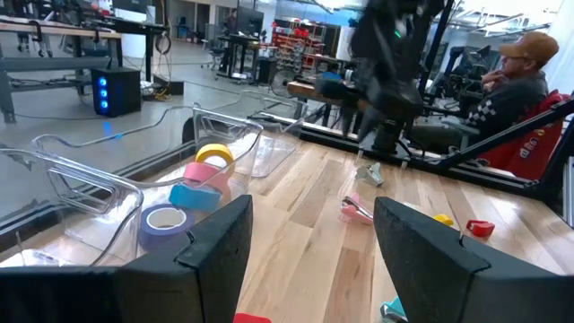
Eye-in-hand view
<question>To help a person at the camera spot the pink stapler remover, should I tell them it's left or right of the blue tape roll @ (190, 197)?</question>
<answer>right</answer>
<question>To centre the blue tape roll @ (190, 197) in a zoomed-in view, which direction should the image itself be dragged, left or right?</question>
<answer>right</answer>
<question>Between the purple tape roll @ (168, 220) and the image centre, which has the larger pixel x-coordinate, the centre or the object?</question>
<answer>the centre</answer>
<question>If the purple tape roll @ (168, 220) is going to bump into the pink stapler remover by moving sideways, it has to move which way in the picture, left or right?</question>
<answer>right</answer>
